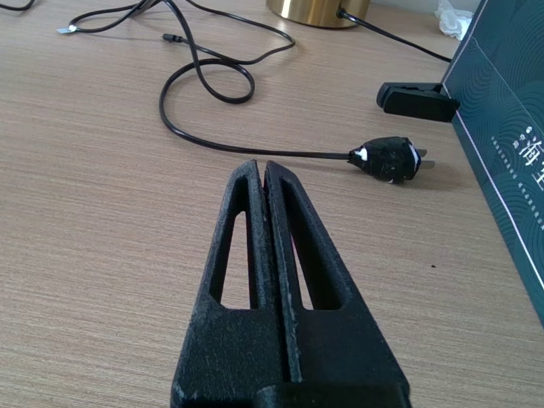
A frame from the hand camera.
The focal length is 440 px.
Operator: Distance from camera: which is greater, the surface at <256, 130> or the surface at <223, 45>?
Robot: The surface at <223, 45>
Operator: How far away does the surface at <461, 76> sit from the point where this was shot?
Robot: 41.0 cm
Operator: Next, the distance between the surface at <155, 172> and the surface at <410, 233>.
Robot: 17.0 cm
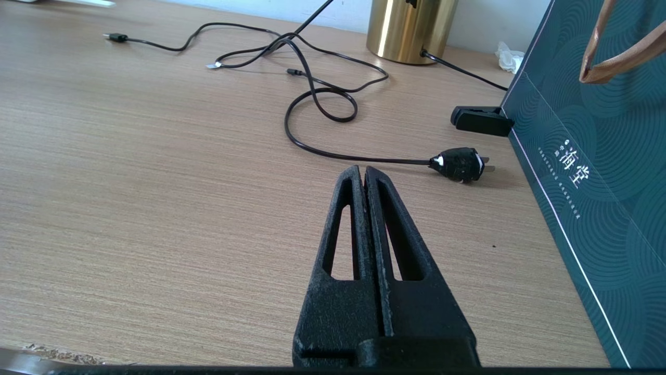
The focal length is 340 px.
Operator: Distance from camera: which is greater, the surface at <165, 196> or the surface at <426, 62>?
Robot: The surface at <426, 62>
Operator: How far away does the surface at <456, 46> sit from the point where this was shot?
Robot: 60.9 cm
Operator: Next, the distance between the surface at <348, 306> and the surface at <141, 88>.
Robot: 39.4 cm
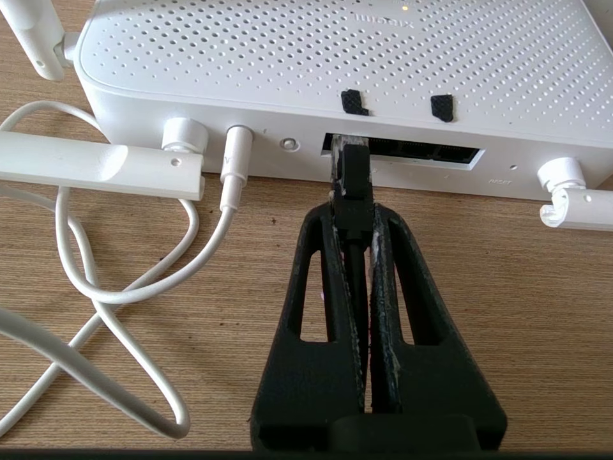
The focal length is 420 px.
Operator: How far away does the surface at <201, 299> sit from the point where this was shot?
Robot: 12.8 cm
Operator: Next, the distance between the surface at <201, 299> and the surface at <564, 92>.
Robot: 14.6 cm
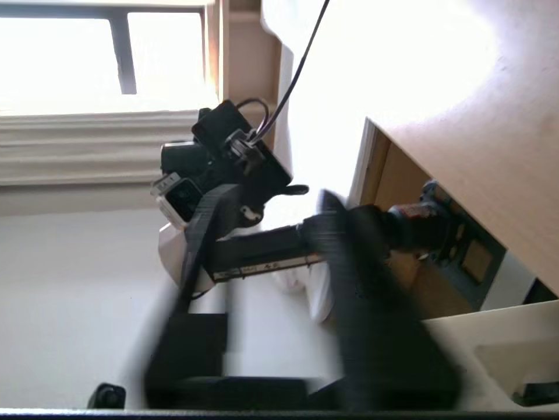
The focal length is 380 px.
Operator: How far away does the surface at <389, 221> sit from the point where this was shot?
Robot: 66.5 cm
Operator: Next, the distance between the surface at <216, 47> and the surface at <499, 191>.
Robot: 232.7 cm
